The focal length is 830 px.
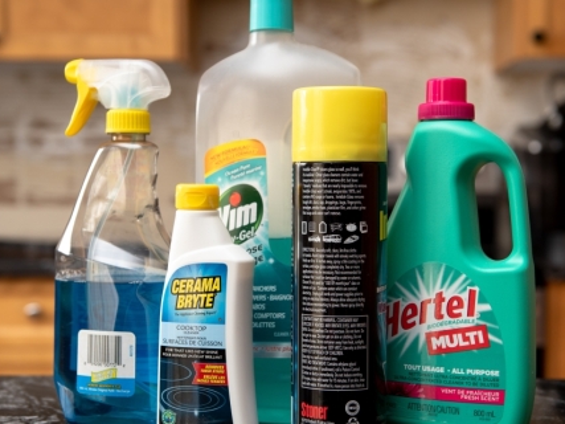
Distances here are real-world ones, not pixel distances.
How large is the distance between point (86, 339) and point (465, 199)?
291mm

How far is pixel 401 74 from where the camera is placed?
249cm

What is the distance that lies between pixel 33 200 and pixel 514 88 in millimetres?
1478

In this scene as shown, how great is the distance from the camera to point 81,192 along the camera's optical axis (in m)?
0.65

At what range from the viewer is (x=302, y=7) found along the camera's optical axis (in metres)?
2.49

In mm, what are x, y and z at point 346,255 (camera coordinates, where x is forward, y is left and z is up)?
(545, -42, -28)

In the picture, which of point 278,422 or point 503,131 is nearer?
point 278,422

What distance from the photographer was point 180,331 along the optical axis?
565mm

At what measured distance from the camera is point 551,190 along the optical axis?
214 cm

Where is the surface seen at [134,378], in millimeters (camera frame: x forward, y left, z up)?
(596, 106, -118)

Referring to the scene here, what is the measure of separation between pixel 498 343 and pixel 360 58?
2.00 m

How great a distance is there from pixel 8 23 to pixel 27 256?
60 centimetres

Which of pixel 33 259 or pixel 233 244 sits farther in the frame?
pixel 33 259

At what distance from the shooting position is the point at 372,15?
249 centimetres

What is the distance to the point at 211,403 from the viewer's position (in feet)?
1.84

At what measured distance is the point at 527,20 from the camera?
2.15m

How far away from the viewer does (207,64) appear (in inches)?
98.2

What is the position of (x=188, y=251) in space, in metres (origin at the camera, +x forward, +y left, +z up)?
(0.57, 0.06, -0.03)

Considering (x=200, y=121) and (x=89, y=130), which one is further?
(x=89, y=130)

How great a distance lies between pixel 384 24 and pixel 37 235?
1214mm

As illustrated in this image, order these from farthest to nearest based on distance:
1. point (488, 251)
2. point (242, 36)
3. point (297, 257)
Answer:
1. point (242, 36)
2. point (488, 251)
3. point (297, 257)

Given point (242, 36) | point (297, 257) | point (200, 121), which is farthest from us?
point (242, 36)

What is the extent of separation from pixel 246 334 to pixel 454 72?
6.69 feet
